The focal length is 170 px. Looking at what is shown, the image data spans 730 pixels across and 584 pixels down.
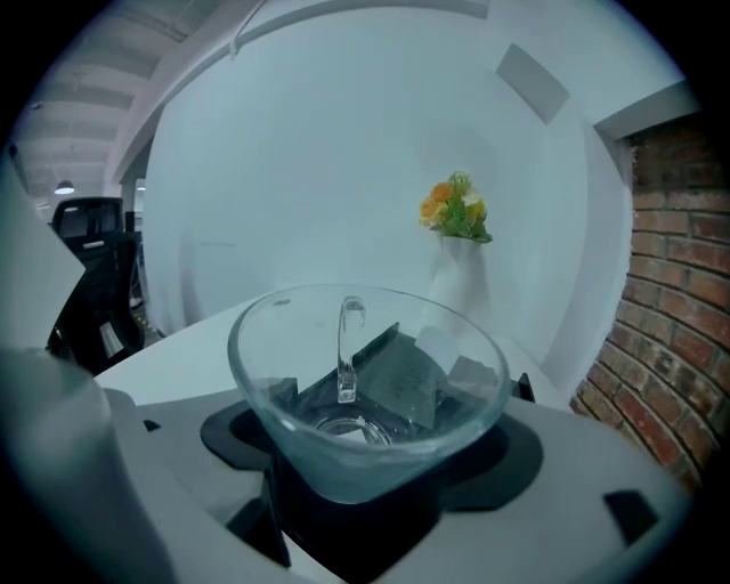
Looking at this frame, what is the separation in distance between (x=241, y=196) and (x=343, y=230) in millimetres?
418

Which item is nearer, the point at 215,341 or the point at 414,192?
the point at 215,341

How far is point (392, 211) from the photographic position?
413mm

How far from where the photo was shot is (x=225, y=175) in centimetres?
47.2

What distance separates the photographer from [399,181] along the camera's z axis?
0.389 m

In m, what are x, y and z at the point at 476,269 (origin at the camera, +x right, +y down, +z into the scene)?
(0.292, -0.065, 0.408)

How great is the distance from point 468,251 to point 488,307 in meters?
0.229

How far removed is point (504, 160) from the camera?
0.309 m

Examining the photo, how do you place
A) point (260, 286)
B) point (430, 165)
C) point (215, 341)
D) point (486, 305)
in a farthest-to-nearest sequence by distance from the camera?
point (260, 286), point (486, 305), point (430, 165), point (215, 341)

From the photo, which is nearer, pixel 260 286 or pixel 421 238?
pixel 421 238

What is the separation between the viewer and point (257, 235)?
0.512 m

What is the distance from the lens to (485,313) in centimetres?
43.2

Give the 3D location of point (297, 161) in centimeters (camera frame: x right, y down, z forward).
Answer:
(-20.3, -39.6, 41.9)

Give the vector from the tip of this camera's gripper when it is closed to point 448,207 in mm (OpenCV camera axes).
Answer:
(152, -205, 159)

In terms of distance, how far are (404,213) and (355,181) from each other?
0.157 m

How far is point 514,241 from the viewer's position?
0.362 metres

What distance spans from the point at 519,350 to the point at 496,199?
406mm

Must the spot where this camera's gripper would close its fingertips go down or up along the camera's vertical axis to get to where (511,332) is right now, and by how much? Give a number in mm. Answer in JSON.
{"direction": "down", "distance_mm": 60}

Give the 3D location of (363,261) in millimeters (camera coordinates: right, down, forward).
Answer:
(-6, -89, 466)

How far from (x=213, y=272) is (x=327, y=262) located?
0.561 meters

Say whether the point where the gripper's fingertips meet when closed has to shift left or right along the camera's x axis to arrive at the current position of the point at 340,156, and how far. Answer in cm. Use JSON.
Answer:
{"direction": "left", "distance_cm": 6.1}

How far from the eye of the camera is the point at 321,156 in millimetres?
404

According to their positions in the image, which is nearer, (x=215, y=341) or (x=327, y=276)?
(x=215, y=341)

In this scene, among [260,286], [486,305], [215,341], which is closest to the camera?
[215,341]

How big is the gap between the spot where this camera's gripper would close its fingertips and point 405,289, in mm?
380

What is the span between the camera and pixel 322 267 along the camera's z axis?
19.54 inches

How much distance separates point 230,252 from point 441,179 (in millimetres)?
745
